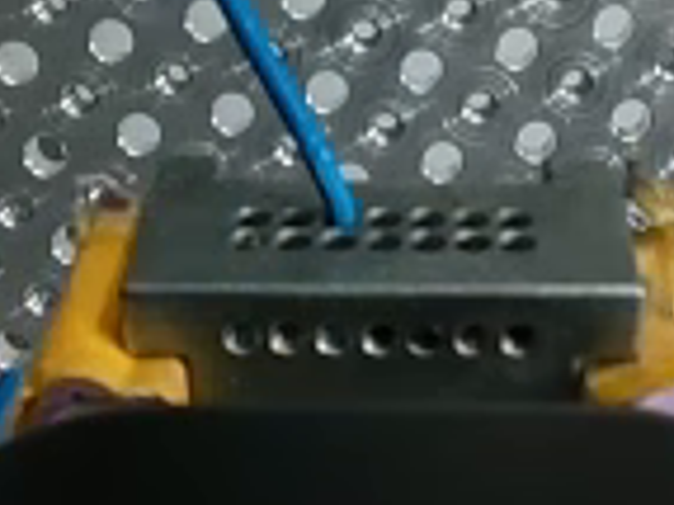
- Which is nearer to the camera, would you say: the spot at pixel x=374, y=356 or the spot at pixel x=341, y=120?
= spot at pixel x=374, y=356
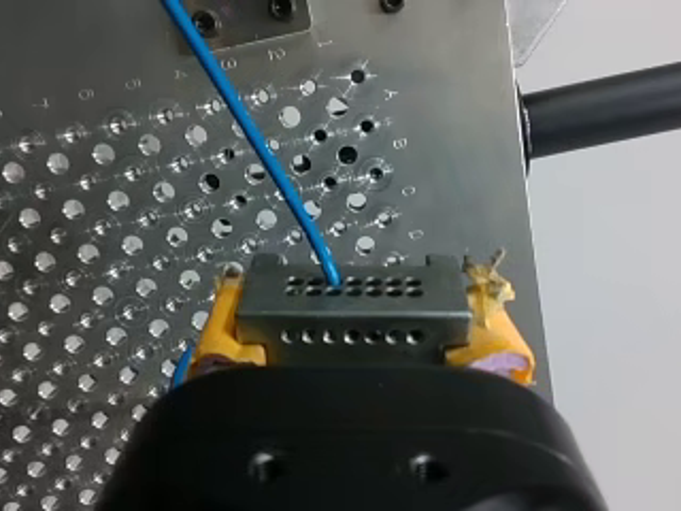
- Which is nearer to the camera, would you say: the spot at pixel x=122, y=75 or the dark connector @ x=354, y=305?
= dark connector @ x=354, y=305
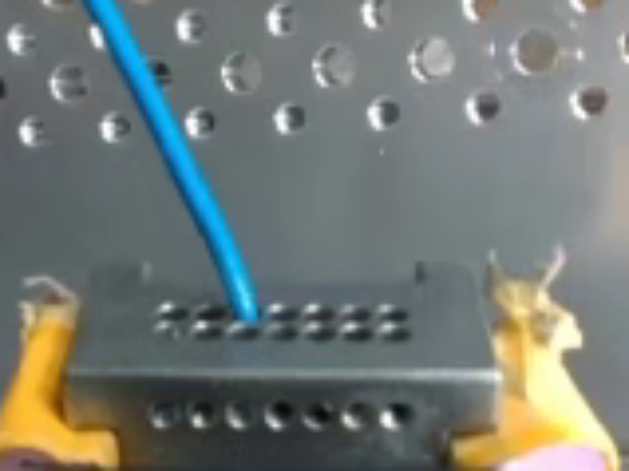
- Which is nearer to the camera, would you say: the spot at pixel x=302, y=389 or the spot at pixel x=619, y=172?
= spot at pixel x=302, y=389
